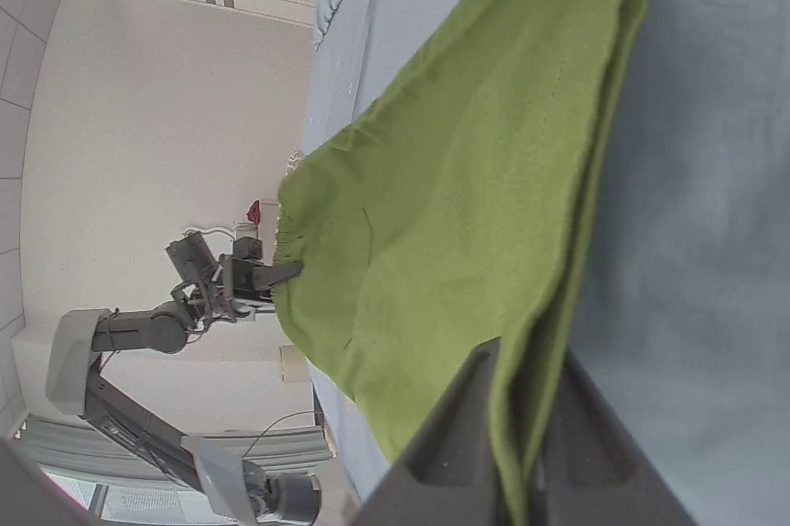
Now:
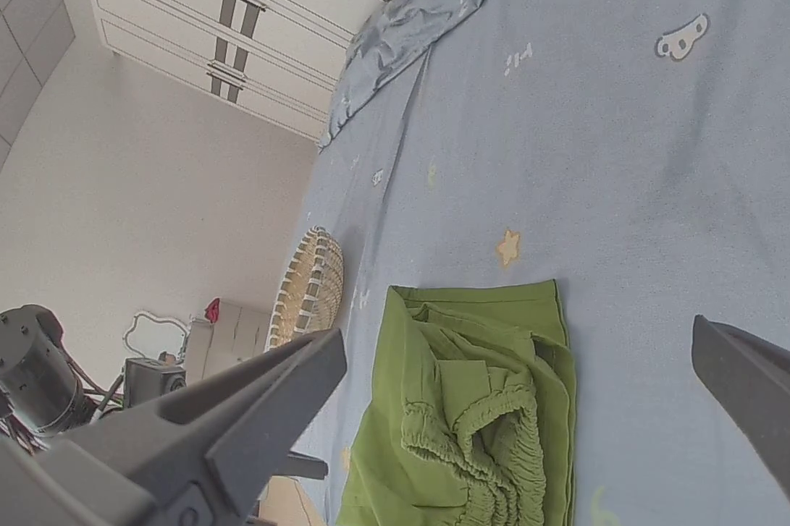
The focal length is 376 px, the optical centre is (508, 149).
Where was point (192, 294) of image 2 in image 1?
[232, 200]
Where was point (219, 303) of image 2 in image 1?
[259, 205]
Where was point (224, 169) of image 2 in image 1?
[237, 76]
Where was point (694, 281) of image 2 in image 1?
[722, 423]
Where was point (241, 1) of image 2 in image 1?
out of view
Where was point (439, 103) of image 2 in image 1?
out of view
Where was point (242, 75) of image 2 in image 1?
out of view
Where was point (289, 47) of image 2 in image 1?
out of view
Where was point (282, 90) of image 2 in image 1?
out of view
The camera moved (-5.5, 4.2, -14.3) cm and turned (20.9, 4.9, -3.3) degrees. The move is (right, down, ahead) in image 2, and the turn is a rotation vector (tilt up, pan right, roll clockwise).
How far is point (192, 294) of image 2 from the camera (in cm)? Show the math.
Same point in image 1: (232, 200)
Lens distortion: too large to triangulate
Depth ~ 247.0 cm
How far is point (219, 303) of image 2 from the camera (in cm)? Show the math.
Same point in image 1: (259, 205)
Lens distortion: too large to triangulate
Depth ~ 254.6 cm
